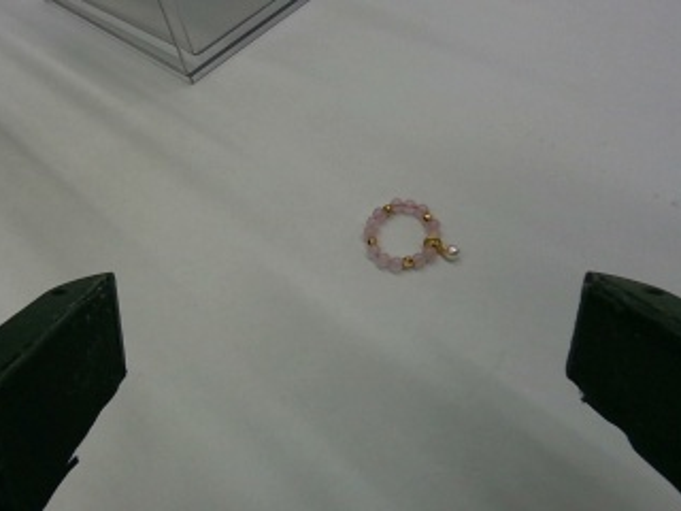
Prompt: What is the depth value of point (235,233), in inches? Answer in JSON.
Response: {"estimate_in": 6.5}

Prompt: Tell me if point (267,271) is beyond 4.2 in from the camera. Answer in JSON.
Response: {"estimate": true}

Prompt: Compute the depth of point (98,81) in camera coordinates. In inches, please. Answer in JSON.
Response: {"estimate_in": 8.8}

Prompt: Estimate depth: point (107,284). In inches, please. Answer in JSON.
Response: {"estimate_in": 3.2}

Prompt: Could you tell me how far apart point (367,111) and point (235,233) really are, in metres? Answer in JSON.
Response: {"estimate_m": 0.078}

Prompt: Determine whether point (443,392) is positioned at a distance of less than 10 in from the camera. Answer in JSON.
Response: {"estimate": true}

